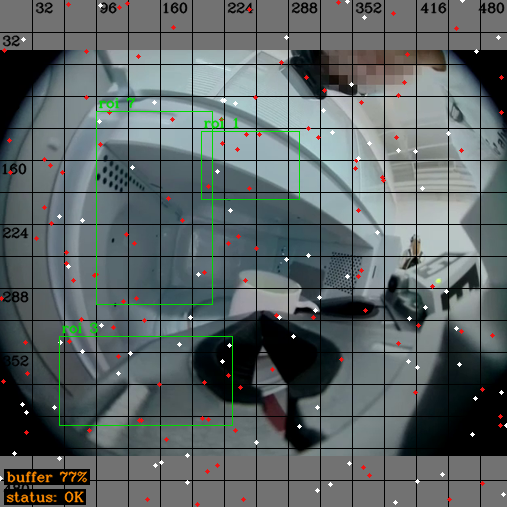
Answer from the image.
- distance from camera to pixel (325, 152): 58.4 cm.
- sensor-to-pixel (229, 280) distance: 40.0 cm.
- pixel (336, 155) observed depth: 62.8 cm.
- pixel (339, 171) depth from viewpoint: 65.1 cm.
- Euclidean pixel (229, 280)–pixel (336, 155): 105.6 cm.
